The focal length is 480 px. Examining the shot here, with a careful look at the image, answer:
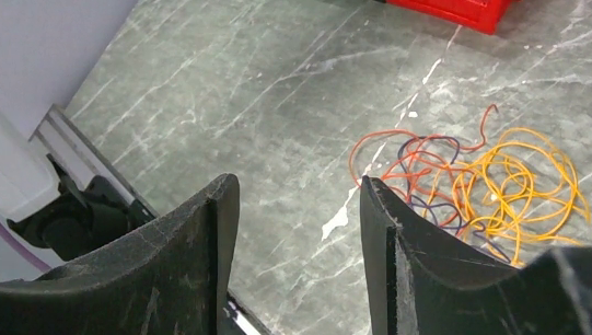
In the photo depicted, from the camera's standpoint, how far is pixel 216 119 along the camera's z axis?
1.948ft

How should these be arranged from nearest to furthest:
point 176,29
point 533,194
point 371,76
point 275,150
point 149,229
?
point 149,229, point 533,194, point 371,76, point 275,150, point 176,29

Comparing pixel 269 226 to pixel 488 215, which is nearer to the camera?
pixel 488 215

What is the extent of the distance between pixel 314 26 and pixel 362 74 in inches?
3.88

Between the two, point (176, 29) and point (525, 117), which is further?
point (176, 29)

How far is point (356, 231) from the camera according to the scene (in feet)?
1.514

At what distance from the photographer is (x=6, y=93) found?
2.355 feet

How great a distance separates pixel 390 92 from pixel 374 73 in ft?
0.099

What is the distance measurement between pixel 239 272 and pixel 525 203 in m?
0.292

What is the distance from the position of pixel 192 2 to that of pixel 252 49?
0.157 m

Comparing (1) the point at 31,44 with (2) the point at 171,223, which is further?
(1) the point at 31,44

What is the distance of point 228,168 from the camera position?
56.2cm

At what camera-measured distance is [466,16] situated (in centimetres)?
42.7

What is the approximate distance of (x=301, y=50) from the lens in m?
0.556

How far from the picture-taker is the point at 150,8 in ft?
2.390

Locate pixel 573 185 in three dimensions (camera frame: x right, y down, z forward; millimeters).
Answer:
(226, 15, 376)

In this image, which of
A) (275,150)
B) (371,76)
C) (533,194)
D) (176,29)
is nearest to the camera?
(533,194)

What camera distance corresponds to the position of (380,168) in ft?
1.530

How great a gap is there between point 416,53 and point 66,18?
0.536 metres

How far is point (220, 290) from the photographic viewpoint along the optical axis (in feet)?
0.409

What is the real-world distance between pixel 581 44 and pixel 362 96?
0.210m

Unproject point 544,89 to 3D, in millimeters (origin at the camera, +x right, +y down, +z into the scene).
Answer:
(221, -69, 407)

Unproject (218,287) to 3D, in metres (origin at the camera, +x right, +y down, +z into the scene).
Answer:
(-0.019, 0.029, 0.120)
